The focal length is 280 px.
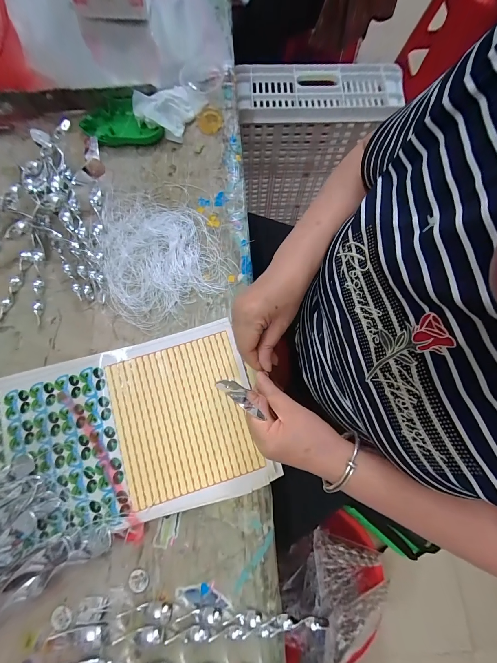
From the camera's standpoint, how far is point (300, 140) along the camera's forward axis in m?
0.639

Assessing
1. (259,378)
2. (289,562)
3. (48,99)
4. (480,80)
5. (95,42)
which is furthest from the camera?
(289,562)

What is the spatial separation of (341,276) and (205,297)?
0.217 metres

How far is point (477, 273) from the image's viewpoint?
174 millimetres

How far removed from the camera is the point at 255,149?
2.167 feet

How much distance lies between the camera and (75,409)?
373mm

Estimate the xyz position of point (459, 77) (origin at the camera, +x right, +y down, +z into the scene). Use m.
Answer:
(0.154, -0.185, 0.203)

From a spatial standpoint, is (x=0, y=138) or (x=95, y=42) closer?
(x=0, y=138)

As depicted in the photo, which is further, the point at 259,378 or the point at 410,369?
the point at 259,378

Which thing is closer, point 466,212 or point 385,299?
point 466,212

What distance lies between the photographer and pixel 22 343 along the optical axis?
0.404 meters

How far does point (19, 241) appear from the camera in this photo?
0.434 m

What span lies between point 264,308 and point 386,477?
0.654 ft

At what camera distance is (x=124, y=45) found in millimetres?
547

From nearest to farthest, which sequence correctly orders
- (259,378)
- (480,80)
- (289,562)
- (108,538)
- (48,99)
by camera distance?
1. (480,80)
2. (259,378)
3. (108,538)
4. (48,99)
5. (289,562)

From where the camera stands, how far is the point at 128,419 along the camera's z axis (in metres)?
0.374

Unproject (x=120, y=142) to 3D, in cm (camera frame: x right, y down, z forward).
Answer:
(-21.9, -32.2, 47.4)

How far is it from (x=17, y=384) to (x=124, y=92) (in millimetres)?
495

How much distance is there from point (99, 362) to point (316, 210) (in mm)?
347

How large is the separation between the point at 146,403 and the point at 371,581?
89.0 cm

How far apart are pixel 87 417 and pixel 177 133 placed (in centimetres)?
47.5

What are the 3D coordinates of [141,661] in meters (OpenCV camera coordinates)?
(-0.126, 0.387, 0.326)

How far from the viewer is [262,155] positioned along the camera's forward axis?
677mm
